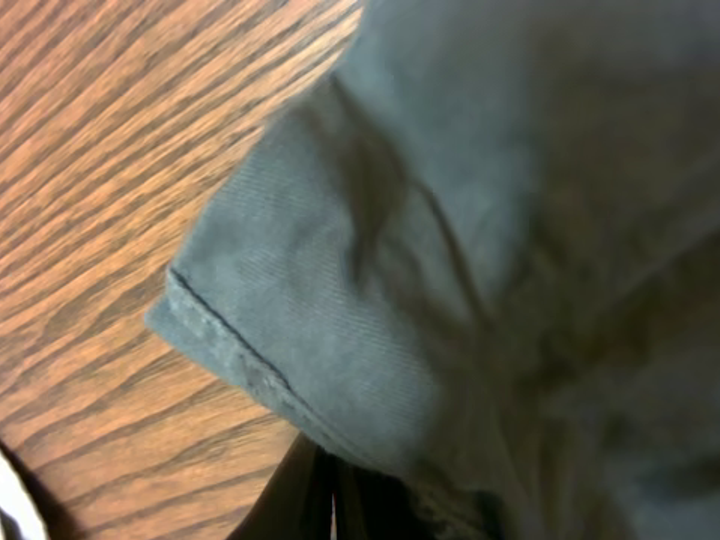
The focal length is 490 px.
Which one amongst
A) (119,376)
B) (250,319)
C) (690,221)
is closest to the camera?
(690,221)

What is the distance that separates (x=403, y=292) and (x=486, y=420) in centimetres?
2.5

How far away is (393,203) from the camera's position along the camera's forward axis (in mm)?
80

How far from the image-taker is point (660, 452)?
0.249 ft

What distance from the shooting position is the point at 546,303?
0.077 metres

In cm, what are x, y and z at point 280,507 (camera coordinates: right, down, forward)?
(-1.0, 3.0, 6.0)

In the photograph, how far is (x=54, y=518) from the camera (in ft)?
0.438

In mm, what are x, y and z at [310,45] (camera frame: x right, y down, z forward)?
(-8, -36, 78)

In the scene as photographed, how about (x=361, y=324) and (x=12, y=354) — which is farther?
(x=12, y=354)

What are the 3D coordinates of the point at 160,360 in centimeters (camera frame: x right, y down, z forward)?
(-4.4, 2.0, 10.5)

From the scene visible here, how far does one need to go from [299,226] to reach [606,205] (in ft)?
0.155

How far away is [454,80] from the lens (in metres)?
0.072

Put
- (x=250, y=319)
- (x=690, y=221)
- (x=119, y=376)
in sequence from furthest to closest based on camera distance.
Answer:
(x=119, y=376)
(x=250, y=319)
(x=690, y=221)

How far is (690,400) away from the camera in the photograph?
7.3 cm

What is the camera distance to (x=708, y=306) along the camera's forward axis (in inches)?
2.78

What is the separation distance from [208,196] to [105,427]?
0.068 metres

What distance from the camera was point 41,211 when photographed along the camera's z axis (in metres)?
0.104

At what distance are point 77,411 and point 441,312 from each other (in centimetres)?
9.7

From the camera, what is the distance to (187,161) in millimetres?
90

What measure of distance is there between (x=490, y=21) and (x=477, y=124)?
0.54 inches

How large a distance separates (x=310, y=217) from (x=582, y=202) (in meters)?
0.042

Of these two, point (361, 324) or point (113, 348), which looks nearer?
point (361, 324)
